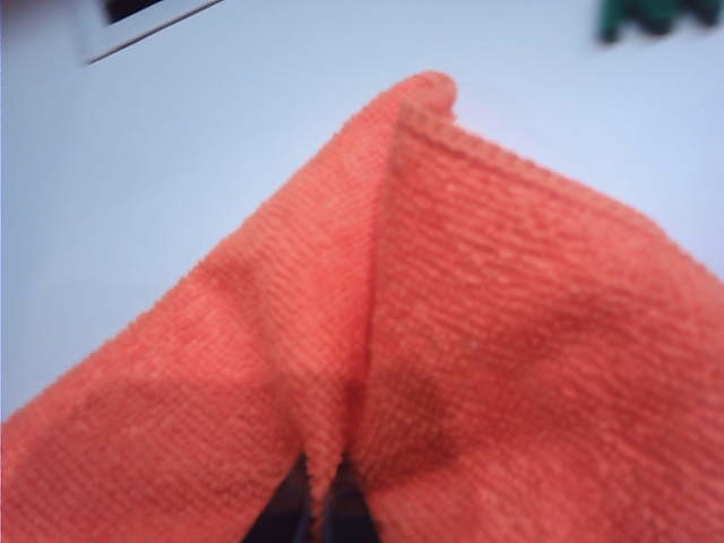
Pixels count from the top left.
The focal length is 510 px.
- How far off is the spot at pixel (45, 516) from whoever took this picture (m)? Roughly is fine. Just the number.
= 0.11
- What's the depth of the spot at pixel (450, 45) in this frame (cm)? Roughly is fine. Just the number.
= 15
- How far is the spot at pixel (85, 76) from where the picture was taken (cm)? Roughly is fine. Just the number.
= 18
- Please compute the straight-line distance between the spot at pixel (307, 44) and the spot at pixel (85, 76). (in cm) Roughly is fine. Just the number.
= 8
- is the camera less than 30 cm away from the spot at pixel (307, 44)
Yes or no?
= Yes
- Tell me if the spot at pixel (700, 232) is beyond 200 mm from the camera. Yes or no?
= No
